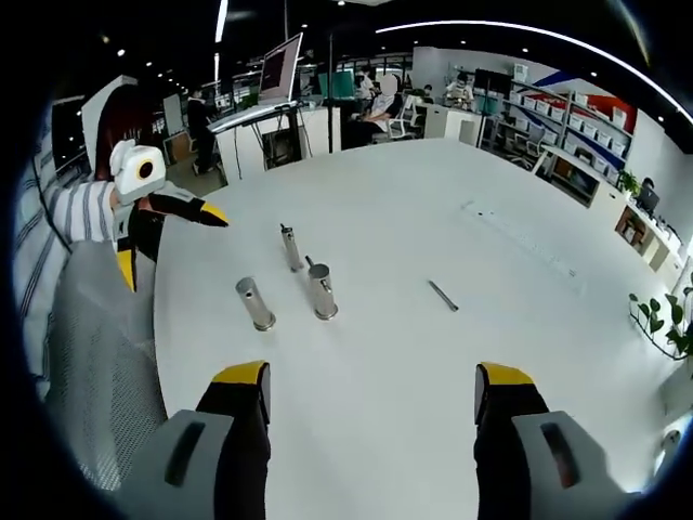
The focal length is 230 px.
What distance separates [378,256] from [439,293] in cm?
9.7

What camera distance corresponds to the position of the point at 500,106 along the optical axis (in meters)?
3.51

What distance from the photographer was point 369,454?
0.14m

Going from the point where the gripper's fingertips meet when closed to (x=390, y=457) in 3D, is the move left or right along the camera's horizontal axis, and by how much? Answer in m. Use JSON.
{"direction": "right", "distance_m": 0.019}

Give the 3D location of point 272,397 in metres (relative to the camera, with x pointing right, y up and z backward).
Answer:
(-0.083, -0.122, -0.174)

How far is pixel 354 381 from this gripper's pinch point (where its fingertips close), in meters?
0.08

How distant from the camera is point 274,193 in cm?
45.5

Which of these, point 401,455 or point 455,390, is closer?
point 401,455

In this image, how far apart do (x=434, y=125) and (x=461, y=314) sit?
355.5 centimetres

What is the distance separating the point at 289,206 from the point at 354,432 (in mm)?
384

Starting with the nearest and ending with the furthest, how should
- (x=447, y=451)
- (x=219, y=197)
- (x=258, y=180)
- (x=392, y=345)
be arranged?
(x=447, y=451), (x=392, y=345), (x=219, y=197), (x=258, y=180)

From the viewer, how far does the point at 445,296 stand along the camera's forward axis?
0.26 m

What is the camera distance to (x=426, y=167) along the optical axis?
57.8 cm

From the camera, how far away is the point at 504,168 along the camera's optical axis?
2.176ft

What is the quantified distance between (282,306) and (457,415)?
21.9 centimetres

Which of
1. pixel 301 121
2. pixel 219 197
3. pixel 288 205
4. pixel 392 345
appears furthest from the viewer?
pixel 301 121

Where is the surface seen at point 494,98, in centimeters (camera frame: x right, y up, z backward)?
(235.6, 296.3, -274.8)

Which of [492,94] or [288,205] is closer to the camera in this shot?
[288,205]

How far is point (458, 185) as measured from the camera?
1.642 ft

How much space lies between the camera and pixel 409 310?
0.816 feet

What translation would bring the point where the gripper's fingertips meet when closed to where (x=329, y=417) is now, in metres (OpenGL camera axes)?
(-0.032, -0.071, -0.040)

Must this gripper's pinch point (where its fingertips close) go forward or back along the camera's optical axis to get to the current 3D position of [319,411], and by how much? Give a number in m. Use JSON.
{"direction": "forward", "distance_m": 0.044}

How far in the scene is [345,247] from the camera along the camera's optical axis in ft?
1.07

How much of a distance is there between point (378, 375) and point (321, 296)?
9.3 centimetres

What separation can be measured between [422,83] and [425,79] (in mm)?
134

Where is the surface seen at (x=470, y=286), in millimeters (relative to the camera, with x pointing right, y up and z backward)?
(141, -29, -273)
